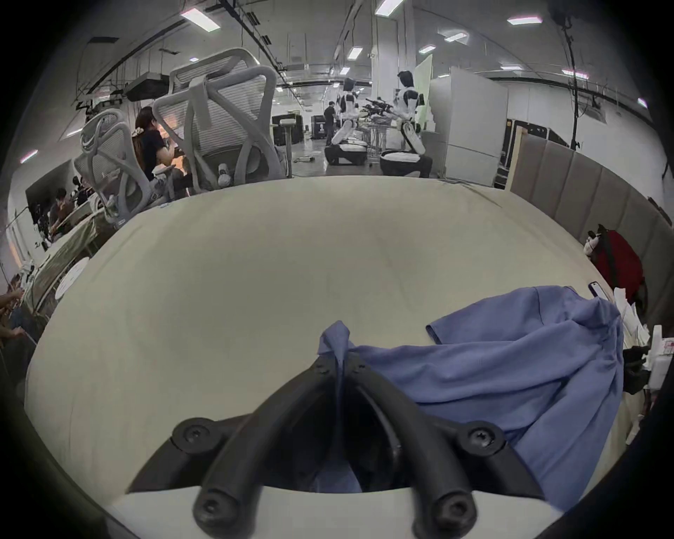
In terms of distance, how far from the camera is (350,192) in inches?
21.72

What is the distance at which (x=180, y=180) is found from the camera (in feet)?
3.323

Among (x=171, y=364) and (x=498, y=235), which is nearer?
(x=171, y=364)

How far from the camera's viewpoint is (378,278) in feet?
0.895

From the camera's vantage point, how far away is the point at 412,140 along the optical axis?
2.173 meters

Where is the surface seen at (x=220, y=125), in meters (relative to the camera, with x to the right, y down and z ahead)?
(-0.443, -0.549, 0.543)

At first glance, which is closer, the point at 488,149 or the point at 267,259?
the point at 267,259

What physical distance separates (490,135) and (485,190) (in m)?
2.513

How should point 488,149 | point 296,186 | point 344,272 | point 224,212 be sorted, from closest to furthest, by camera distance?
point 344,272, point 224,212, point 296,186, point 488,149

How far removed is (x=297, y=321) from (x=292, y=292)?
47 mm

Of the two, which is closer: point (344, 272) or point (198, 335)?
point (198, 335)

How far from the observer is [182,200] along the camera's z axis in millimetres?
633

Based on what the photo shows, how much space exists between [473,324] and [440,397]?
0.106 m

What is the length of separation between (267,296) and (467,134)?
3.172 meters

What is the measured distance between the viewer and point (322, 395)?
7.9cm

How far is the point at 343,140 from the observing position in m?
3.021

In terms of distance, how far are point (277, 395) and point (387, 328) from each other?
0.527 ft

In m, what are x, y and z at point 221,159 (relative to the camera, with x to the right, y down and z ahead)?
(-0.486, -0.463, 0.664)

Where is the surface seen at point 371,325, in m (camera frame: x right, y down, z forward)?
(0.038, 0.061, 0.214)

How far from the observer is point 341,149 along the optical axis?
2.812 metres

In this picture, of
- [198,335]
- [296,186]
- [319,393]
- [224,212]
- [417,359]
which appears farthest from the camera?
[296,186]

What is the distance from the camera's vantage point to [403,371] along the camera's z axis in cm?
14.4

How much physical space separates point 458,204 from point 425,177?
2.251 meters
